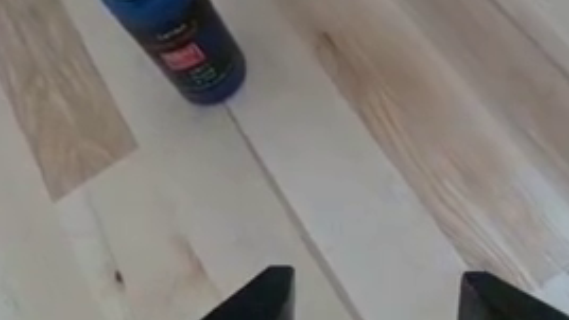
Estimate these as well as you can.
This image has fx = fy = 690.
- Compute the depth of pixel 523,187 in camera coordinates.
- about 26.1 cm
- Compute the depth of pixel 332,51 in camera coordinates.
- about 30.7 cm
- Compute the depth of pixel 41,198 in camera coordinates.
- about 31.8 cm
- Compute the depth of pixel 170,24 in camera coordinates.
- about 25.6 cm
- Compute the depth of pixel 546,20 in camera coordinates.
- about 28.5 cm
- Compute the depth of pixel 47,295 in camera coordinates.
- about 29.8 cm
